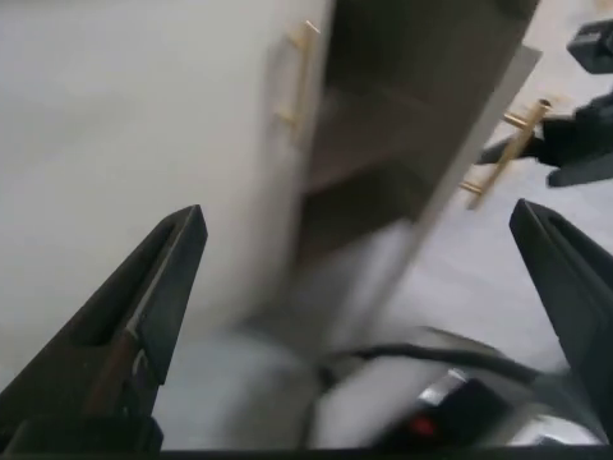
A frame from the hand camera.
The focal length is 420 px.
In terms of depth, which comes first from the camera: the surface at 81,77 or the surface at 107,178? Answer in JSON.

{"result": "surface at 81,77"}

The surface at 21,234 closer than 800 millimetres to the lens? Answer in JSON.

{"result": true}

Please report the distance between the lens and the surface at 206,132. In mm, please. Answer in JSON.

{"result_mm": 496}

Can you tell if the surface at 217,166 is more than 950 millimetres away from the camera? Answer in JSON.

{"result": false}

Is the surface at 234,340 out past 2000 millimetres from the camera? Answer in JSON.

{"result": false}

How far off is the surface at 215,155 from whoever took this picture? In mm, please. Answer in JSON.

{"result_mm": 530}

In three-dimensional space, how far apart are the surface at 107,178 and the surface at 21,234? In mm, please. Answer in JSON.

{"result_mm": 108}

